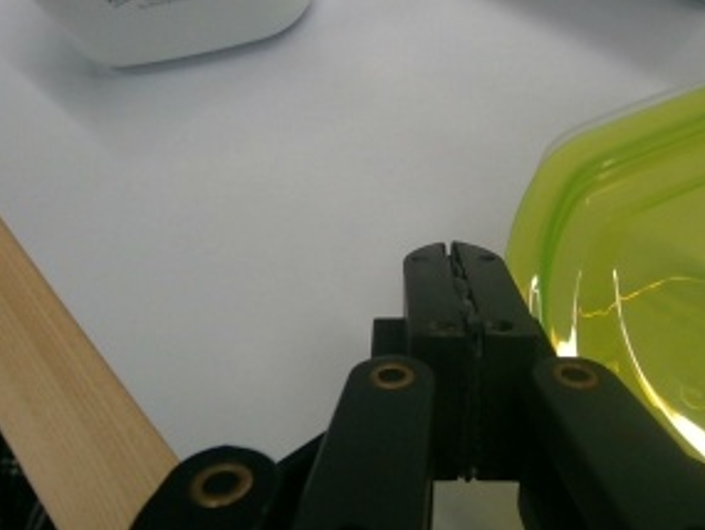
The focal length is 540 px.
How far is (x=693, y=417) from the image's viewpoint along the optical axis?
0.13m

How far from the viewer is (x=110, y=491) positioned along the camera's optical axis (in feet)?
0.56

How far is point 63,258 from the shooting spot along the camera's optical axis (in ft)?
0.68

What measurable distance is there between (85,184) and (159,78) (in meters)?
0.06

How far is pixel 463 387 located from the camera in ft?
0.26

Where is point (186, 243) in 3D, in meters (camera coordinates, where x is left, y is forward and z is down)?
(0.058, 0.198, -0.008)

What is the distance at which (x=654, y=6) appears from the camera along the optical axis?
19.8 cm

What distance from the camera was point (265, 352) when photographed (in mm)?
175

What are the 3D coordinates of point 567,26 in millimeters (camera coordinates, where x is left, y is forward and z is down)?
(-85, 203, -94)

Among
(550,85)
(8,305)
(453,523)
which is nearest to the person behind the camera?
(453,523)

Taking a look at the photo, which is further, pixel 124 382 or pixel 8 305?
pixel 8 305

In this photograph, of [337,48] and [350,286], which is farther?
[337,48]

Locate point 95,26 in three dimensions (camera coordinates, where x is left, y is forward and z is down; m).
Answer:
(0.097, 0.212, -0.091)

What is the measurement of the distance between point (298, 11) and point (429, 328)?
0.625 ft

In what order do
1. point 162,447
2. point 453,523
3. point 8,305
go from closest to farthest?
point 453,523, point 162,447, point 8,305

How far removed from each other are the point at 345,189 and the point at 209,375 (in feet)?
0.25

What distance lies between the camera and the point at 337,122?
0.21 m

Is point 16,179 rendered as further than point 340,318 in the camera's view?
Yes

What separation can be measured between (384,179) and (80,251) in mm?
114

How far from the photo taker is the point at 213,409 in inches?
6.72

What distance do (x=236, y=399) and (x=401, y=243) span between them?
0.07 meters

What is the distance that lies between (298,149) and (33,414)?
0.419 feet

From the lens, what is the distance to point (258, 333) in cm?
17.8
